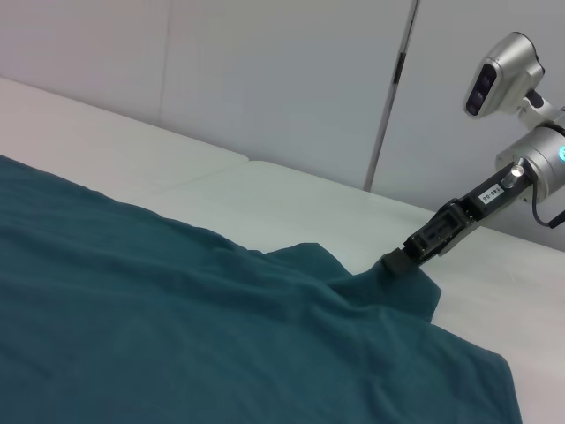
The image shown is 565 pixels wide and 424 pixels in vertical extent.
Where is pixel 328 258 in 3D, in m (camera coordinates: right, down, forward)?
(0.051, 0.042, 0.525)

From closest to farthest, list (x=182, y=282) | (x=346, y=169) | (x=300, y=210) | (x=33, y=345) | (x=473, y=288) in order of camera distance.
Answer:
(x=33, y=345), (x=182, y=282), (x=473, y=288), (x=300, y=210), (x=346, y=169)

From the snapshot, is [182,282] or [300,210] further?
[300,210]

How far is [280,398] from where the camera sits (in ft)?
1.08

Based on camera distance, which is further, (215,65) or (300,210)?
(215,65)

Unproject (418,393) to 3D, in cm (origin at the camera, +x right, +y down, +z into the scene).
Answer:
(9.3, 11.7, 35.4)

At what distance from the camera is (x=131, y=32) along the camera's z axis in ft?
2.96

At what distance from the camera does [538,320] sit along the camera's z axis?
497 mm

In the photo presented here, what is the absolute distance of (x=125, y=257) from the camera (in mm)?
456

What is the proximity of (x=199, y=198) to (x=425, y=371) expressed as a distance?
1.151 feet

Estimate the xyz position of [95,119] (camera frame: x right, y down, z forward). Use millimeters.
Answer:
(-299, -158, 897)

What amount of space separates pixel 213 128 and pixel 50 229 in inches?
17.54

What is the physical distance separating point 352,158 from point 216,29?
29.0cm

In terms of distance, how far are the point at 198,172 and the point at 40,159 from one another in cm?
19.5

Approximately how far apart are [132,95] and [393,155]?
0.47m

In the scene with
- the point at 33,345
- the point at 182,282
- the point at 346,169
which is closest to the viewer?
the point at 33,345

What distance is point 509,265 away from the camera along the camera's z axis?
61.8cm

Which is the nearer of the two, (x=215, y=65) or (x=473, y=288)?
(x=473, y=288)

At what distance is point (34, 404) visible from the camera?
0.29m

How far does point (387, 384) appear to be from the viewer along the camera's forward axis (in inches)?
14.09

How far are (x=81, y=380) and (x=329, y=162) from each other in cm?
57.0

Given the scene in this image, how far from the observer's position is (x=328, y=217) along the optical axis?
0.66 m

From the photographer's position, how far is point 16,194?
54.2cm
